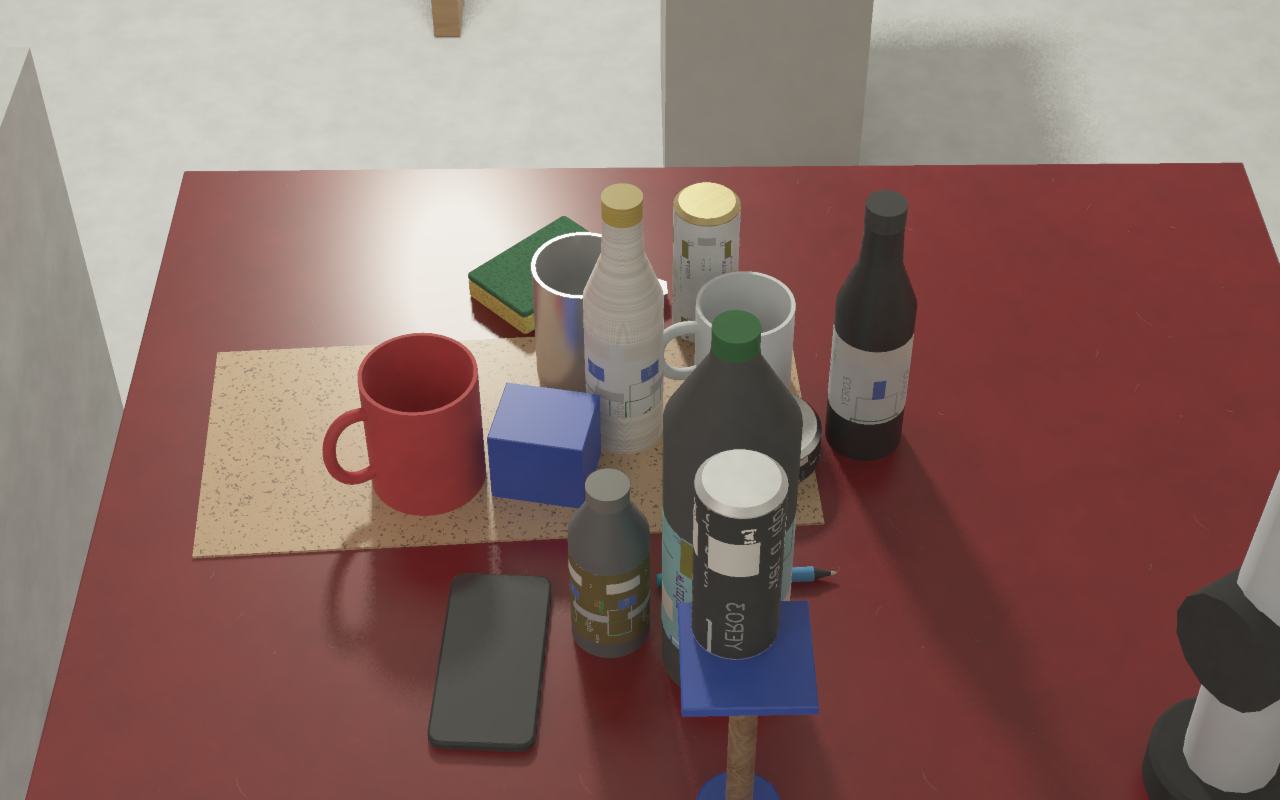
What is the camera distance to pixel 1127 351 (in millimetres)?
1636

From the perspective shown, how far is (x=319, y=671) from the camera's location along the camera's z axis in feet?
4.60

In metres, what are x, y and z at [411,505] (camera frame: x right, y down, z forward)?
(-0.172, 0.079, 1.498)

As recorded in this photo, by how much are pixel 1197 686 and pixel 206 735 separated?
2.253 ft

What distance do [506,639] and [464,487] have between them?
142 mm

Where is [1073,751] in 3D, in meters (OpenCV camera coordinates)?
(0.294, 0.238, 1.351)

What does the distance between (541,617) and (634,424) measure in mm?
184

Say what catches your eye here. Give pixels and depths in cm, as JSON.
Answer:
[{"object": "bottle", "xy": [625, 328], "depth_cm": 145.9}, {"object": "block", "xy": [544, 444], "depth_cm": 146.8}]

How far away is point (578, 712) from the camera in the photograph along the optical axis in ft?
4.51

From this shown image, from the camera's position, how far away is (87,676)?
1.40 metres

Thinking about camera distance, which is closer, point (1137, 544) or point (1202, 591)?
point (1202, 591)

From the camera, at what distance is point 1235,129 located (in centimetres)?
323.9

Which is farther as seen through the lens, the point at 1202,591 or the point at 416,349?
the point at 416,349

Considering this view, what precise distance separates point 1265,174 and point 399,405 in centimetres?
203.4

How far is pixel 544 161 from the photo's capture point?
10.452 feet

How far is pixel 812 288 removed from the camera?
1694 mm

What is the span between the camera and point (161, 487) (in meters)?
1.53

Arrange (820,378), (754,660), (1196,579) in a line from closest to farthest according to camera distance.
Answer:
(754,660)
(1196,579)
(820,378)
